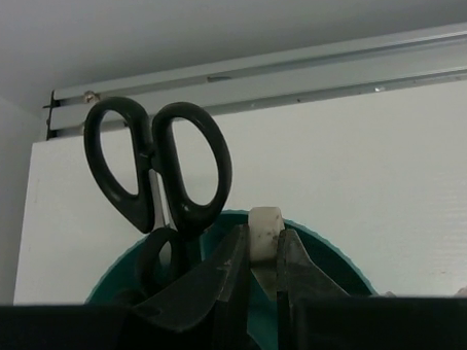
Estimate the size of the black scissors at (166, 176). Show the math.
Actual size ≈ 6.9 cm
Endpoints: (134, 101), (198, 250)
Apparent size = √((198 - 134)² + (250 - 101)²) = 162 px
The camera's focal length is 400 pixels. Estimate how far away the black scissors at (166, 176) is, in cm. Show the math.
Distance from the camera = focal length · actual size / apparent size = 400 · 6.9 / 162 = 17.0 cm
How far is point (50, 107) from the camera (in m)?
0.36
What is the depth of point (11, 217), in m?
0.40
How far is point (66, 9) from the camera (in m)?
0.30
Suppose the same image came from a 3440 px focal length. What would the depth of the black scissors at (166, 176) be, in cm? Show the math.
Distance from the camera = focal length · actual size / apparent size = 3440 · 6.9 / 162 = 146.5 cm
